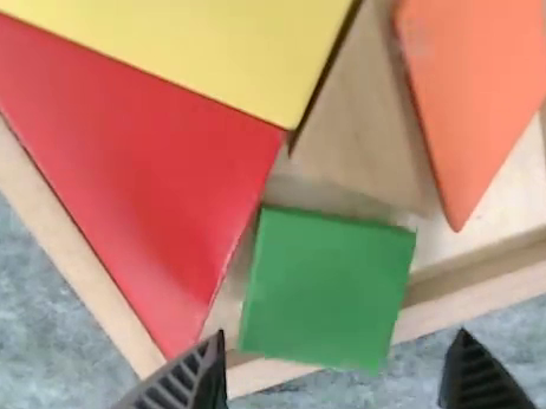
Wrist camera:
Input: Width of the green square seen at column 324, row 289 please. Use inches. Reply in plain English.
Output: The true width of the green square seen at column 324, row 289 is 1.3 inches.
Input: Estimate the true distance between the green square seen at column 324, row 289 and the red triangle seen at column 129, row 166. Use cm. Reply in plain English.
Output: In the real scene, the green square seen at column 324, row 289 and the red triangle seen at column 129, row 166 are separated by 4.8 centimeters, point to point.
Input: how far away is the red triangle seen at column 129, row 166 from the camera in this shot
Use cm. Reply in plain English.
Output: Along the camera's viewing axis, the red triangle seen at column 129, row 166 is 10.8 centimeters out.
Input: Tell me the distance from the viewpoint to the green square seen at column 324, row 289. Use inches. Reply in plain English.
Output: The green square seen at column 324, row 289 appears at a camera distance of 4.6 inches.
